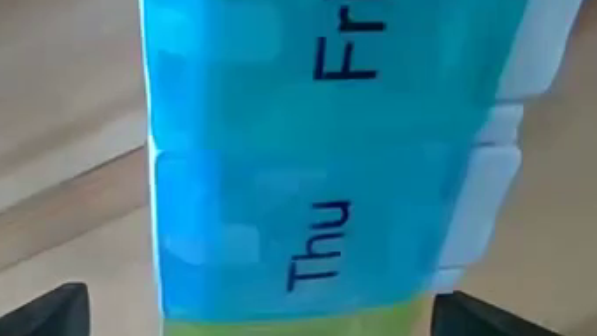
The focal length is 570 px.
Input: State the distance between the gripper fingertips and the rainbow pill organiser strip at [357, 16]. In cm, please. Reply in plain English.
Output: Distance is 6.2 cm.
